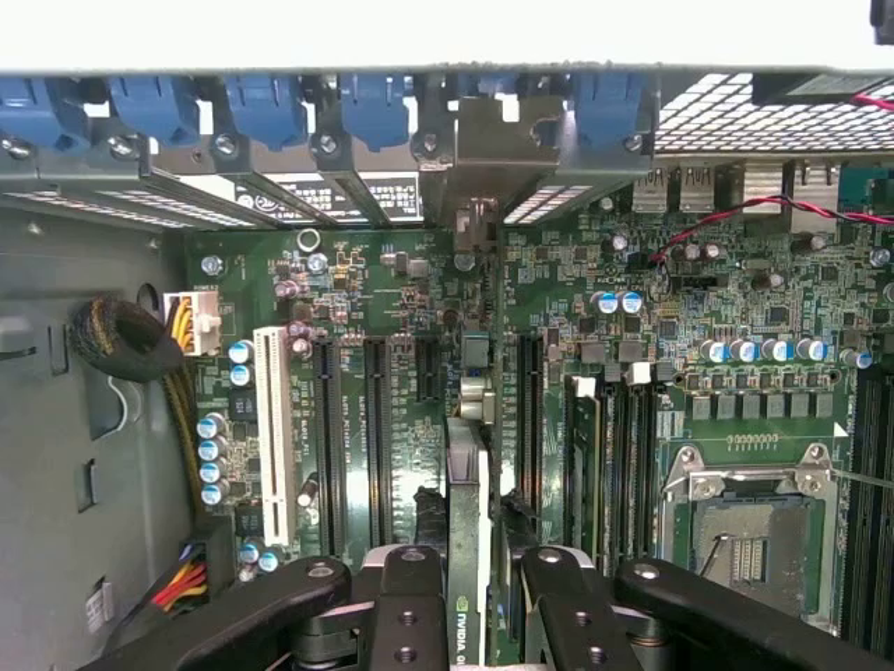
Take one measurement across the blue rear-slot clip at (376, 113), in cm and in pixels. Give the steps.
True size ≈ 1.1 cm
Edge pixels: (341, 113), (407, 113)
Size in the image = 407 - 341 = 66 px
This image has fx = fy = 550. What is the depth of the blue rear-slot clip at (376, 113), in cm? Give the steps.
Distance from the camera = focal length * true size / size in the image = 550 * 1.1 / 66 = 9.2 cm
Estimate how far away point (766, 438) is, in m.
0.230
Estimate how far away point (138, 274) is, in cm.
19.3
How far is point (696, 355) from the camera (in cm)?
22.6
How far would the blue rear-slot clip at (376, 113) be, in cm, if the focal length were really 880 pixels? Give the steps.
Distance from the camera = focal length * true size / size in the image = 880 * 1.1 / 66 = 14.7 cm
